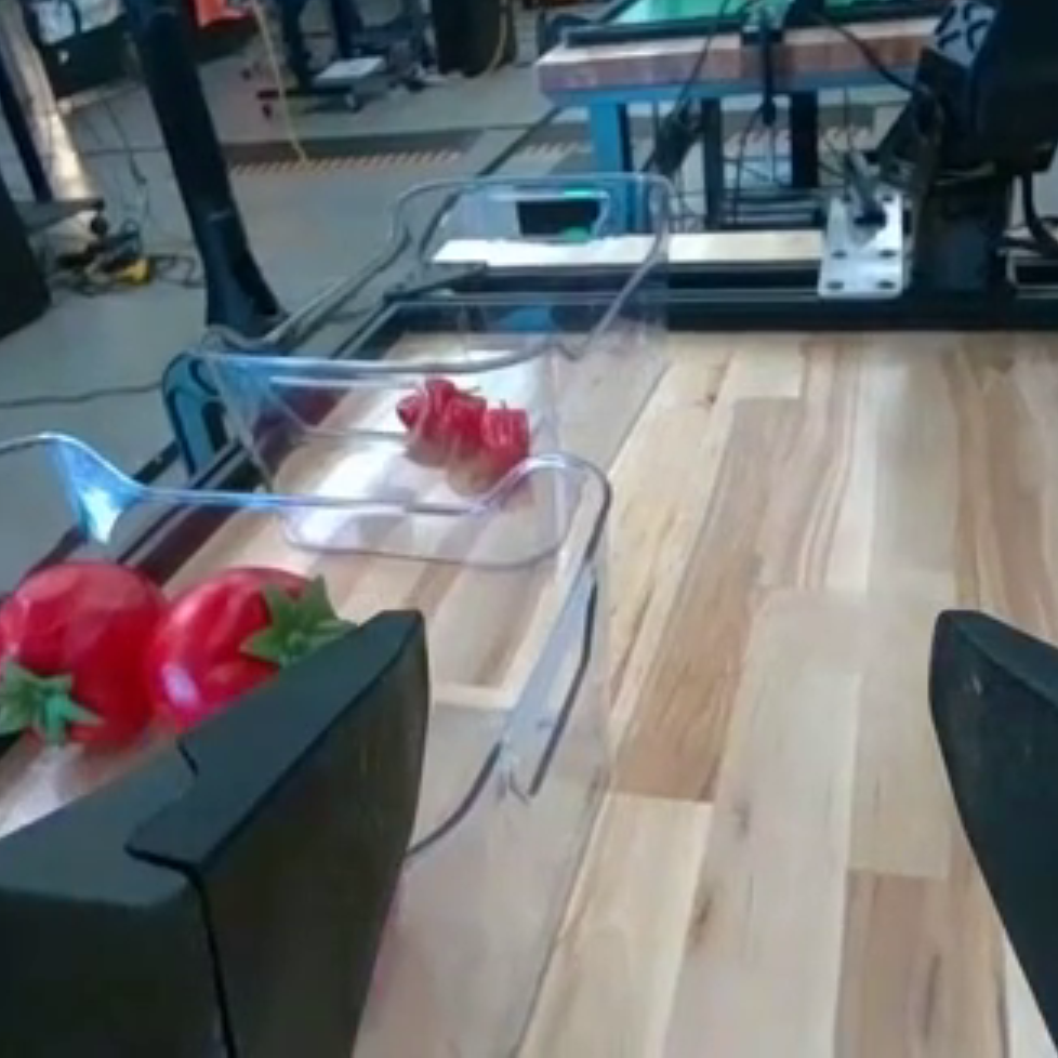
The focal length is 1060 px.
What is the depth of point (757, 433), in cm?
54.9
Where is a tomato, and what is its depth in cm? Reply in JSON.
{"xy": [76, 621], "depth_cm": 36.7}
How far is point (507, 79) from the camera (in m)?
5.150
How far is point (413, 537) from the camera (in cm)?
49.7
